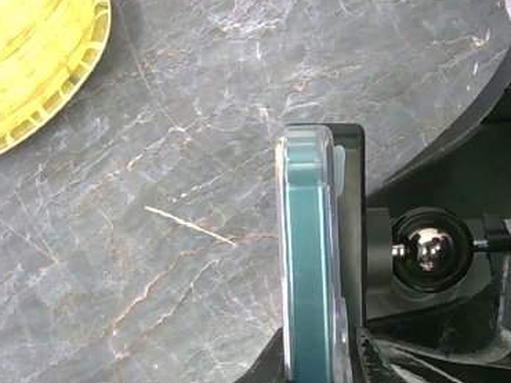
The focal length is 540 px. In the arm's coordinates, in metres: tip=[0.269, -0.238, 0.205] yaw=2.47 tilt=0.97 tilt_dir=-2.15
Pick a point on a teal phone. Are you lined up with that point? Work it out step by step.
Teal phone: at (315, 313)
Where the gripper would land if it went straight down: (367, 330)
Gap right in the picture ≈ 0.005 m (measured parallel to the ground, though from here the point appears left of the landing spot)
Gap up in the picture ≈ 0.007 m
Picture right, in the arm's axes = (cos(yaw), sin(yaw)) = (cos(2.47), sin(2.47)) = (-0.783, 0.622)
Picture up, in the arm's axes = (-sin(yaw), cos(yaw)) = (-0.622, -0.783)
Move = gap right × picture right + gap up × picture up = 0.005 × (-0.783, 0.622) + 0.007 × (-0.622, -0.783) = (-0.008, -0.002) m
Goal = tip + move = (0.269, -0.238) + (-0.008, -0.002) = (0.261, -0.240) m
Length of the move = √((-0.008)² + (-0.002)²) = 0.008 m
Lined up (within 0.02 m)? 0.008 < 0.02, so yes
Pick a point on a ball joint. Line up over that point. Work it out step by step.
Ball joint: at (431, 248)
Where the gripper would land if it went straight down: (367, 330)
Gap right in the picture ≈ 0.030 m
Gap up in the picture ≈ 0.028 m
Picture right, in the arm's axes = (cos(yaw), sin(yaw)) = (cos(2.47), sin(2.47)) = (-0.783, 0.622)
Picture up, in the arm's axes = (-sin(yaw), cos(yaw)) = (-0.622, -0.783)
Move = gap right × picture right + gap up × picture up = 0.030 × (-0.783, 0.622) + 0.028 × (-0.622, -0.783) = (-0.041, -0.003) m
Goal = tip + move = (0.269, -0.238) + (-0.041, -0.003) = (0.228, -0.241) m
Length of the move = √((-0.041)² + (-0.003)²) = 0.041 m
Lined up to begin with (within 0.02 m)? 0.041 ≥ 0.02, so no
